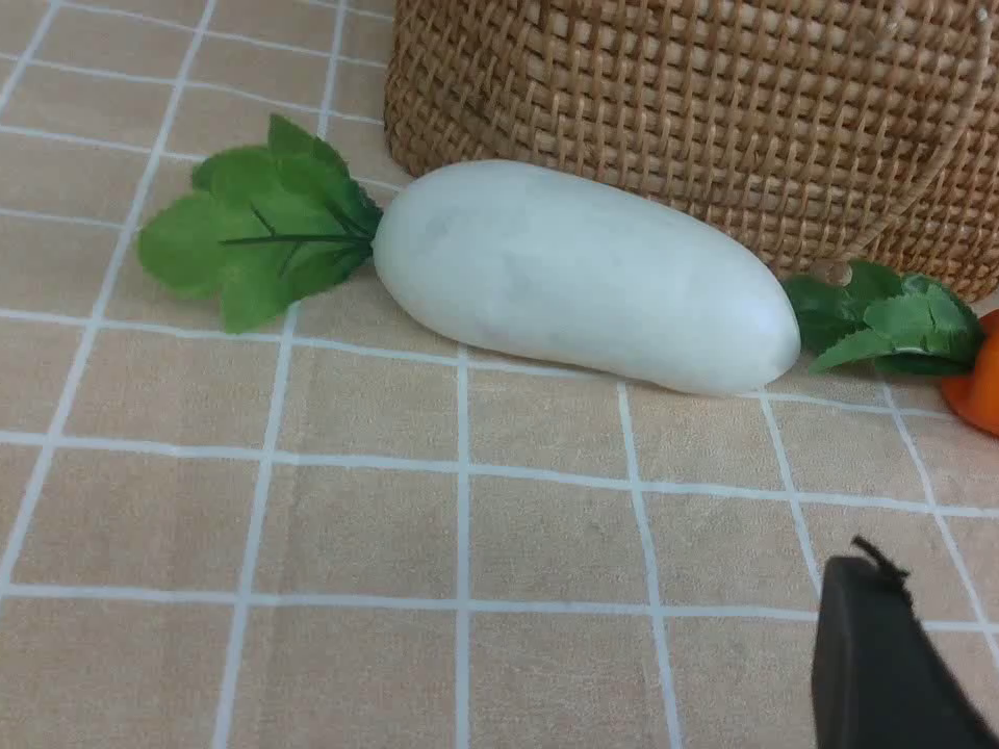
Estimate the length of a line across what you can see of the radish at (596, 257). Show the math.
True span ~ 5.5 cm
Opposite edges: (570, 363), (614, 187)
Span in pixels = sqrt((614 - 570)**2 + (363 - 187)**2) = 181 px
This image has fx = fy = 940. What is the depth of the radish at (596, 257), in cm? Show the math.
Distance from the camera = focal length * true span / span in pixels = 940 * 5.5 / 181 = 28.6 cm
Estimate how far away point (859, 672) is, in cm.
8.6
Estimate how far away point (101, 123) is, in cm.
32.1
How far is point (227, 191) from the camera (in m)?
0.293
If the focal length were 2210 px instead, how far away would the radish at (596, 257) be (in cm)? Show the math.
Distance from the camera = focal length * true span / span in pixels = 2210 * 5.5 / 181 = 67.2 cm
